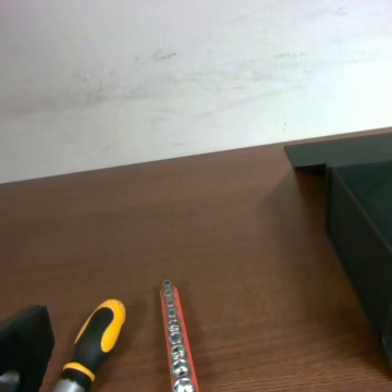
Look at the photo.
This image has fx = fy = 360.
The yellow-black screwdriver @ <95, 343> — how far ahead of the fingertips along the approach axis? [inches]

Around 4.7 inches

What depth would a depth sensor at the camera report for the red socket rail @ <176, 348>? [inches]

Around 10.3 inches

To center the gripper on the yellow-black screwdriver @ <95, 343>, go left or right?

Left

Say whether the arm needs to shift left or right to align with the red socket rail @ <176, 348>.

Left

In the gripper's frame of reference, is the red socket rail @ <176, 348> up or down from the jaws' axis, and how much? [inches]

Down 5.7 inches

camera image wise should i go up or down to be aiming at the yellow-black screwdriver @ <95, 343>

Down

